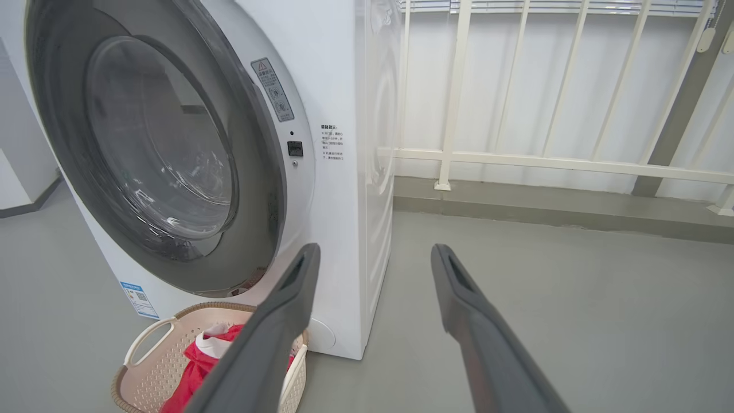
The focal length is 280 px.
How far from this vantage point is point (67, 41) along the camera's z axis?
0.373 m

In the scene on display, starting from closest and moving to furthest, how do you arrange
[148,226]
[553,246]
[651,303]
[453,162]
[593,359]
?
[148,226] → [593,359] → [651,303] → [553,246] → [453,162]

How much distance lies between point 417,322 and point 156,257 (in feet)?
1.986

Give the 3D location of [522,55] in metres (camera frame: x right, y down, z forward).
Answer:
(0.665, -0.713, 1.129)

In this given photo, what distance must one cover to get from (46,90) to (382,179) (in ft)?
1.909

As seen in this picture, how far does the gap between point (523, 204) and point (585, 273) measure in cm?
38.3

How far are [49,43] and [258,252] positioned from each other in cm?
42.2

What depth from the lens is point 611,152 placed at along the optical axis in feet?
3.987

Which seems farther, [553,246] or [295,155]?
[553,246]

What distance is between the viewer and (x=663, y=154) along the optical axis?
3.726 feet

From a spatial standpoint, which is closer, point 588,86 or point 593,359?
point 593,359

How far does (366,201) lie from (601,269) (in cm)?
91.6

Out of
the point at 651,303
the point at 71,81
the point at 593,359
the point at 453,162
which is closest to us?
the point at 71,81

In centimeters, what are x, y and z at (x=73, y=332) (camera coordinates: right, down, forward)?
(-76.7, 27.7, 72.0)

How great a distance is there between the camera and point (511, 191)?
129.7 centimetres

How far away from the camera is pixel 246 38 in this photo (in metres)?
0.359

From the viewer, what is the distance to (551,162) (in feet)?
3.859

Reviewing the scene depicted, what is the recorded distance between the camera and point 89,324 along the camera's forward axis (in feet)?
2.445

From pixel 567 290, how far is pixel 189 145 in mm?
1031

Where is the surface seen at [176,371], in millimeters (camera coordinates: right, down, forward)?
(-373, 289, 558)

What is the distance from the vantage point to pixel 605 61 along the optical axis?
1075 millimetres

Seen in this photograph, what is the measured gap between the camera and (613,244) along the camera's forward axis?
3.368 feet

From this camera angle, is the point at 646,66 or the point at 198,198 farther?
the point at 646,66
